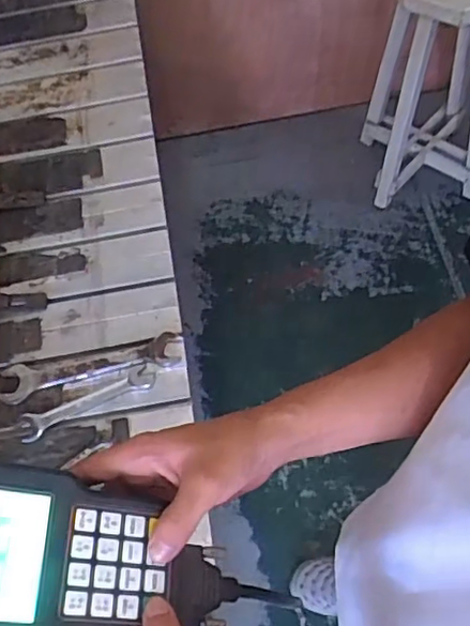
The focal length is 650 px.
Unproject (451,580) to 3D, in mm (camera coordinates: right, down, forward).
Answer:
(123, 152, 364)

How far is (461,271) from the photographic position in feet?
5.980

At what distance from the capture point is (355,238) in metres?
1.911

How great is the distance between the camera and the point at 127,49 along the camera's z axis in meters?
1.267

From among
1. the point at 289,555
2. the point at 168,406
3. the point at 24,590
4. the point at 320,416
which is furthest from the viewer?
the point at 289,555

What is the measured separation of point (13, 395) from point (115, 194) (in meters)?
0.374

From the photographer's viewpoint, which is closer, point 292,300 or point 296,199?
point 292,300

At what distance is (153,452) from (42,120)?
906mm

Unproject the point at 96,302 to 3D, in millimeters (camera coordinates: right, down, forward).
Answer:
(-205, -15, 963)

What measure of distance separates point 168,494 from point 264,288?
4.758 ft

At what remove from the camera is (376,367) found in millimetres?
477

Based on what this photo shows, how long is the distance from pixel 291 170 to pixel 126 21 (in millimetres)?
869

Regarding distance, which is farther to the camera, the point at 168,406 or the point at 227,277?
the point at 227,277

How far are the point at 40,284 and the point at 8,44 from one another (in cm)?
58.4

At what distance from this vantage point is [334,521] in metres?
1.496

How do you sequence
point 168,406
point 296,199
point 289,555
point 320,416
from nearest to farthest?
1. point 320,416
2. point 168,406
3. point 289,555
4. point 296,199

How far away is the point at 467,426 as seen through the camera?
0.381 m

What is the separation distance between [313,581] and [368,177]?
1246mm

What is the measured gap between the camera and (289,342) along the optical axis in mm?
1771

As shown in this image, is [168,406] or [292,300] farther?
[292,300]

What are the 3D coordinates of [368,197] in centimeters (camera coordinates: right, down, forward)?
(40.4, -34.7, 201.8)

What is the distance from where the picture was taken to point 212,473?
403 mm

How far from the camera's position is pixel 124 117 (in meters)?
1.161
